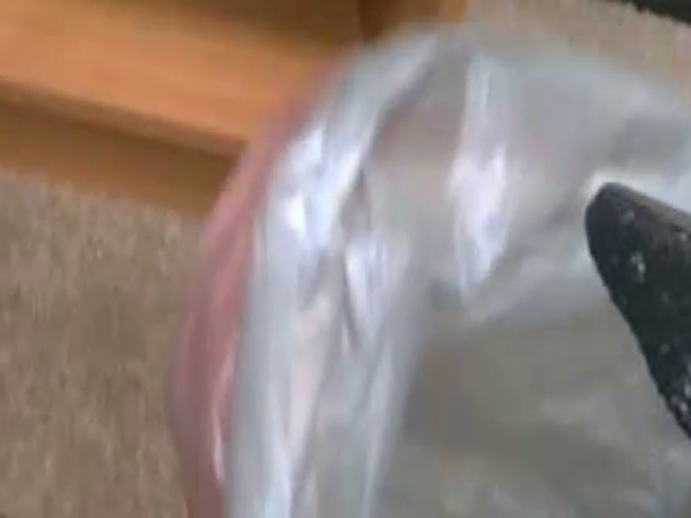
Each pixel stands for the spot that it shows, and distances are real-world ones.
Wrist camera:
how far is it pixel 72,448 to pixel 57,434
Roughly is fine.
1 centimeter

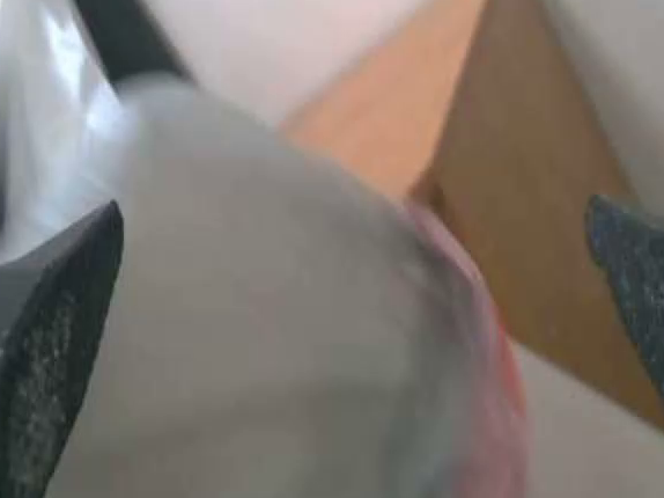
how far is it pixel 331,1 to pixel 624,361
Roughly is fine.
44 centimeters

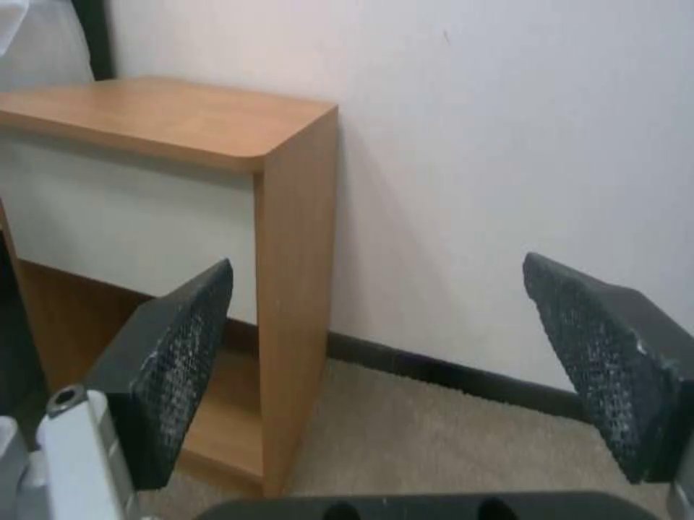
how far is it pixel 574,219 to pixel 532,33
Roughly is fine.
24 centimeters

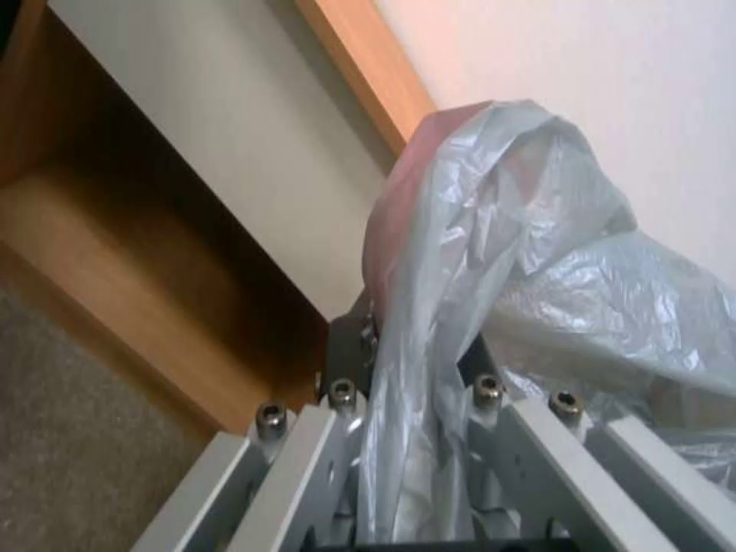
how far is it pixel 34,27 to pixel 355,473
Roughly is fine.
38 centimeters

